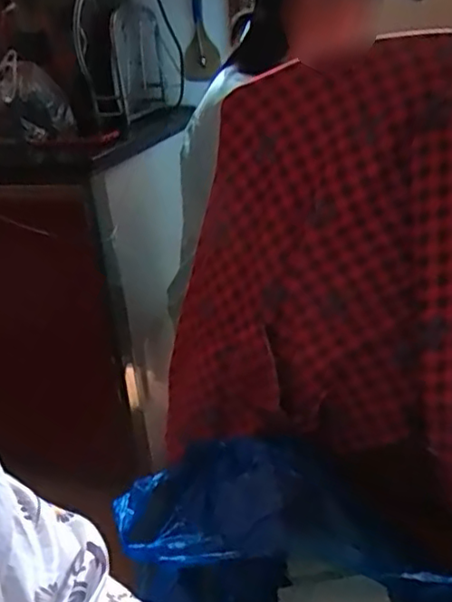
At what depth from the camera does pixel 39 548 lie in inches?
13.20

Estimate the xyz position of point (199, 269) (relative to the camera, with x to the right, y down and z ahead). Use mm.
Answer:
(-34, -41, 771)

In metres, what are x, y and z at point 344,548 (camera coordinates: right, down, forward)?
(0.104, 0.218, 0.534)

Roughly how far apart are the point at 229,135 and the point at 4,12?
104.2cm

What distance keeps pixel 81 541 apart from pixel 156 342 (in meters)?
1.484

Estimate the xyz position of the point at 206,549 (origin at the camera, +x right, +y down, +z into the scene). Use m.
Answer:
(-0.018, 0.227, 0.545)

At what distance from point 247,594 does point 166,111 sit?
3.997 ft

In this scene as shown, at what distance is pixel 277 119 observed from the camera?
26.17 inches

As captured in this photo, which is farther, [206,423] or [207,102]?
[207,102]

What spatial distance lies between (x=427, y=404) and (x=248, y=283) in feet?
0.793

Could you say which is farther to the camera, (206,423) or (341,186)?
(206,423)

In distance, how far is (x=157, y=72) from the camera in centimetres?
146.0

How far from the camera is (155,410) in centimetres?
179.1

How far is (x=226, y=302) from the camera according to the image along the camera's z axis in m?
0.743

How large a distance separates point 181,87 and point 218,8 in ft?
0.685

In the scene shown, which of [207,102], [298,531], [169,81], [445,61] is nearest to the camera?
[298,531]

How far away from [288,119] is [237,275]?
19.1 centimetres

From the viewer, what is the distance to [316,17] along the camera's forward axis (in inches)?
40.68

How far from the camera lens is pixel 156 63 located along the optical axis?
4.742 ft

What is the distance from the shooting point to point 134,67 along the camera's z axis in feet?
4.816

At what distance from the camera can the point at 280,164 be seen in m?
0.682

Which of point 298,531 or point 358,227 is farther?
point 358,227

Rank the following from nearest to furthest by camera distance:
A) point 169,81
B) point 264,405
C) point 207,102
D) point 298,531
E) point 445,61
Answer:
point 298,531 < point 445,61 < point 264,405 < point 207,102 < point 169,81
